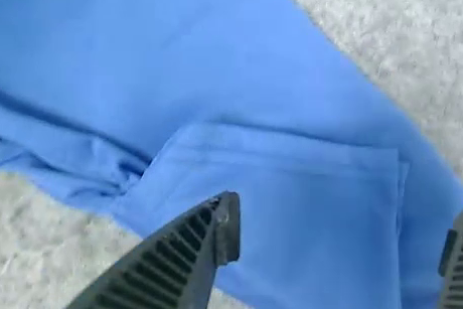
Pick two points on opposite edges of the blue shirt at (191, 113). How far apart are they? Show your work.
True size ~ 13.1 cm
Edge pixels: (90, 211), (300, 10)
Size in the image = sqrt((300 - 90)**2 + (211 - 10)**2) = 291 px
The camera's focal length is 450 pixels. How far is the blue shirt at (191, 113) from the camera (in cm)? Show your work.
Distance from the camera = focal length * true size / size in the image = 450 * 13.1 / 291 = 20.3 cm
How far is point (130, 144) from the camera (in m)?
0.197
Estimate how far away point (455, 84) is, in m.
0.240
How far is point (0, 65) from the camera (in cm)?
18.6
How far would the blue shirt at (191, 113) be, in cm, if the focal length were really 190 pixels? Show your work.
Distance from the camera = focal length * true size / size in the image = 190 * 13.1 / 291 = 8.6 cm
